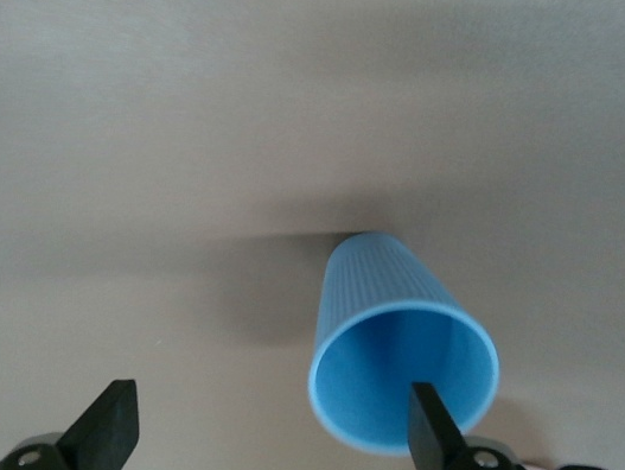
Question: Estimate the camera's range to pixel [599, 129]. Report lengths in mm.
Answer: about 267mm

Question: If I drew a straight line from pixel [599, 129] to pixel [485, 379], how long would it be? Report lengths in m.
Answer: about 0.165m

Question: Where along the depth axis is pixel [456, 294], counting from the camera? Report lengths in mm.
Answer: about 306mm

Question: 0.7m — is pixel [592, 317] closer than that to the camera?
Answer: yes

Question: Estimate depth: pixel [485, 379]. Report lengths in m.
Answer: about 0.205m

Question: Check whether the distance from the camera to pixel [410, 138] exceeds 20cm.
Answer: yes

